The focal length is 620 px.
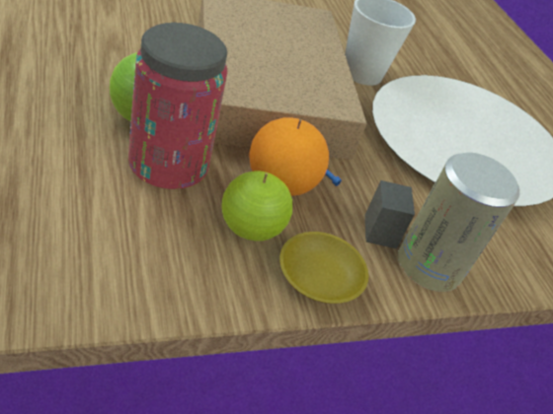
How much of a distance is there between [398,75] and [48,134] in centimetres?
47.7

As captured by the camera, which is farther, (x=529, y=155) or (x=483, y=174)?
(x=529, y=155)

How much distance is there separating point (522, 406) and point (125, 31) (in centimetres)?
123.9

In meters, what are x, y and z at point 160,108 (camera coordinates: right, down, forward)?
(-0.099, -0.084, 0.528)

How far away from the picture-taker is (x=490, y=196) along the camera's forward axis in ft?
1.64

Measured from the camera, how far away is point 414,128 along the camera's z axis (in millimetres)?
763

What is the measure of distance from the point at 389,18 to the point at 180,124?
0.40 m

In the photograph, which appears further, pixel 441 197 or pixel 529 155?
pixel 529 155

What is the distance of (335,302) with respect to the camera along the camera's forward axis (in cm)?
52.2

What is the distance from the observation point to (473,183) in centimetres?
50.6

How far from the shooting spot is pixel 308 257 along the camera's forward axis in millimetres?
570

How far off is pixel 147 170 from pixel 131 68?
110mm

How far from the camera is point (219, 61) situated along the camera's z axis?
1.704ft

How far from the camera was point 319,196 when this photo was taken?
2.099 feet

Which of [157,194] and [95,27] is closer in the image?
[157,194]

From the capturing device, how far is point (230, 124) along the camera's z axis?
25.40 inches

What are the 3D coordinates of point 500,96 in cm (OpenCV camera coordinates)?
(31.9, -15.8, 88.1)

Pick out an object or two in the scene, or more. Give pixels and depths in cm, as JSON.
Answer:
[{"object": "bowl", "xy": [324, 267], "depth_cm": 56.5}, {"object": "cup", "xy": [375, 37], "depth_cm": 76.3}, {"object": "jar", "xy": [176, 103], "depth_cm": 52.2}, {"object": "can", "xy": [457, 221], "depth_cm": 51.7}]
